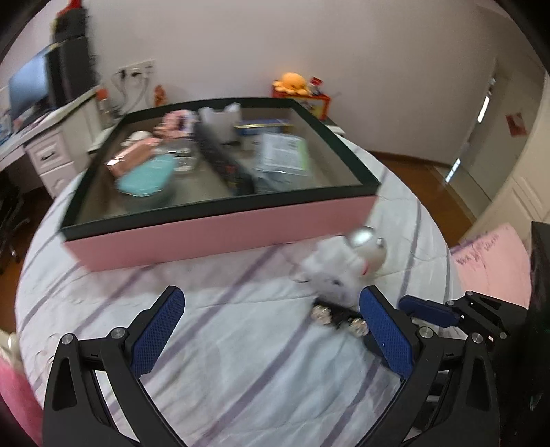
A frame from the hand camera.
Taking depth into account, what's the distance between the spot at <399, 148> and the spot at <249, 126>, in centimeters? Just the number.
214.7

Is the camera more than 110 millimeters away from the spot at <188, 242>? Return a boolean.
true

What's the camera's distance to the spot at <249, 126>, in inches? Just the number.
9.8

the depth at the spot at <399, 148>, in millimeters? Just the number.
1775

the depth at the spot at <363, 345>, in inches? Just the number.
5.2

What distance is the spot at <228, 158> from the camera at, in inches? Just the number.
7.4

